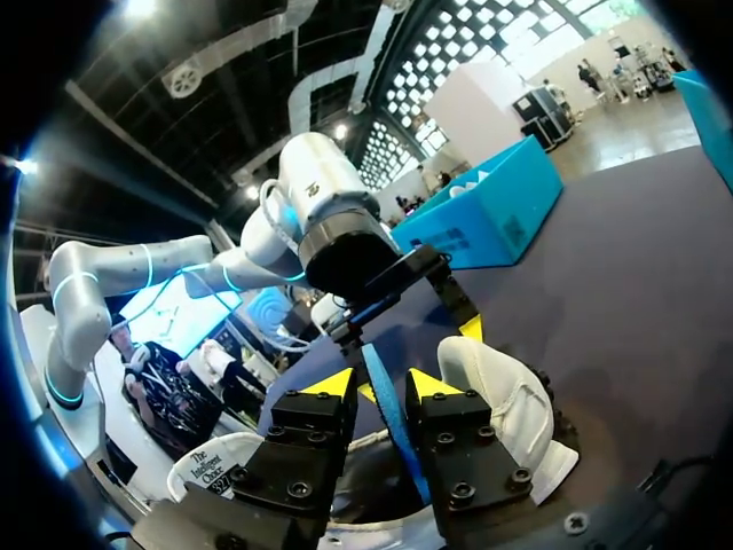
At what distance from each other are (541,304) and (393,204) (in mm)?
6975

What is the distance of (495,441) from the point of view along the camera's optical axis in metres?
0.06

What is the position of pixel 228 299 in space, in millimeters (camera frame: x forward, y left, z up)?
(1580, 1183, -135)

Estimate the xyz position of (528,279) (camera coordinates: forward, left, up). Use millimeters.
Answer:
(296, -205, 4)

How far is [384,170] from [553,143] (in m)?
5.09

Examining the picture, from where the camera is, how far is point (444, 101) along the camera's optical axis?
445.9 centimetres

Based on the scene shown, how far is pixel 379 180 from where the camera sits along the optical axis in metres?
7.40

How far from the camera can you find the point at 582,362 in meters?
0.14

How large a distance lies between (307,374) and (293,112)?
19.806ft

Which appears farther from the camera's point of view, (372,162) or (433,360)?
(372,162)

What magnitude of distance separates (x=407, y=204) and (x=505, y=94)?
409.6cm

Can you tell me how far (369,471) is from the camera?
0.11 m

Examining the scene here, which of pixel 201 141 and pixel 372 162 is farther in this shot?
pixel 372 162

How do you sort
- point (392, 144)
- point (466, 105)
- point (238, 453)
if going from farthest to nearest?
point (392, 144) → point (466, 105) → point (238, 453)

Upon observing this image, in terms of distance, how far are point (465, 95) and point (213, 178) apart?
20.914 feet

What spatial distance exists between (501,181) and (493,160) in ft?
0.84

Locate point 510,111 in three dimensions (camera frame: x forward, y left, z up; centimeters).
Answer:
(373.6, -277.9, 370.9)

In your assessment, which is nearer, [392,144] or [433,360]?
[433,360]

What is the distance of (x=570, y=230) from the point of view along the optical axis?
0.29m

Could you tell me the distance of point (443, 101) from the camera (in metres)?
4.48

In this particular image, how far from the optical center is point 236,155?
4.54m

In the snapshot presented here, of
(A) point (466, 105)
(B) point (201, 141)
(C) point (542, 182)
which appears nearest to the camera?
(C) point (542, 182)

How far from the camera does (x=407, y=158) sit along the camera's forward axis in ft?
21.26
